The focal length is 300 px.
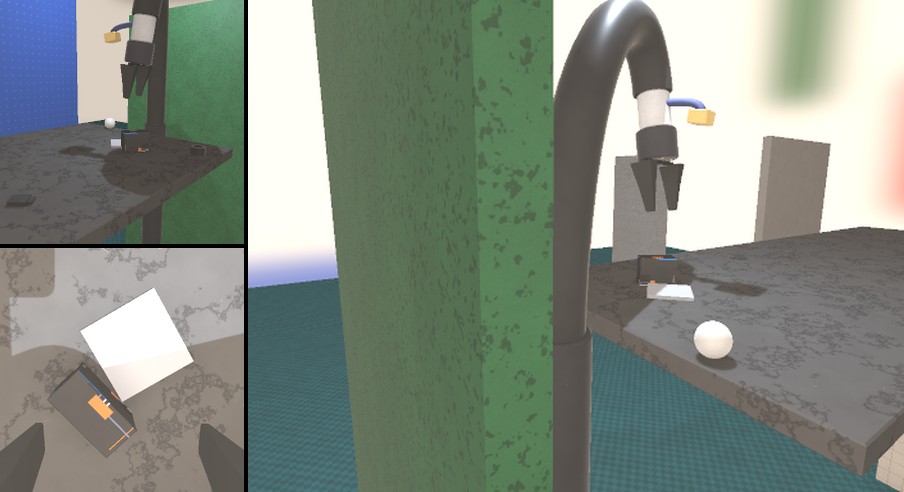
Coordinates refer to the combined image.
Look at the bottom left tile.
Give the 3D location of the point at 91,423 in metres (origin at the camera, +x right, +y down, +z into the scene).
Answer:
(-0.025, 0.044, 0.251)

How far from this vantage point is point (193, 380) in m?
0.307

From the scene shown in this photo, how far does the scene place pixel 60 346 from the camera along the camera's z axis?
29.5cm

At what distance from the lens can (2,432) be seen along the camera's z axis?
0.305 m

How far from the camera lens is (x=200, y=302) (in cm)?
29.5

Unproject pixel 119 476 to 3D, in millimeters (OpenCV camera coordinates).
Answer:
(-3, 111, 319)

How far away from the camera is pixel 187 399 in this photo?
1.015 ft

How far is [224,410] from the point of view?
31.3cm

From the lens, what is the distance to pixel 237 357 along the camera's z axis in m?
0.305

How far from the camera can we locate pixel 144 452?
0.316m

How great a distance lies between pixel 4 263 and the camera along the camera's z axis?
28.0 centimetres

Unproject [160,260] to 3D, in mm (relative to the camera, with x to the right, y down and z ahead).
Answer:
(37, -103, 287)
